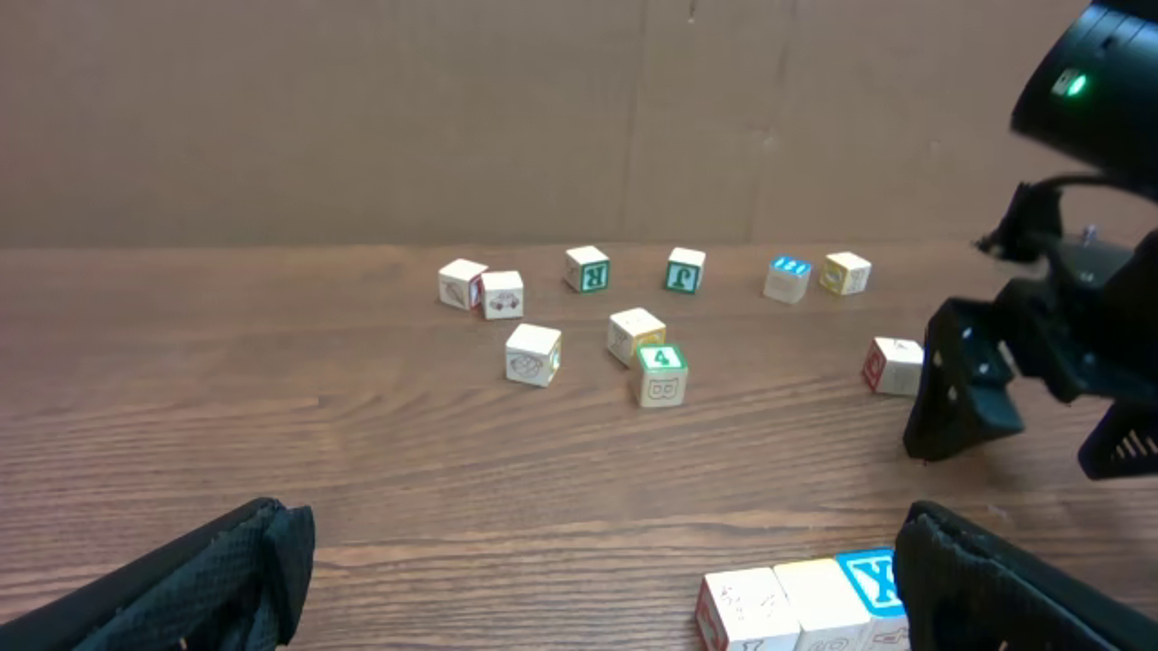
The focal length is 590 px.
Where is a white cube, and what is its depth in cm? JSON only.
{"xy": [536, 342], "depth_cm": 39.8}
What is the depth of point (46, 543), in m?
0.276
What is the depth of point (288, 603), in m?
0.090
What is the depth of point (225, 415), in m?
0.361
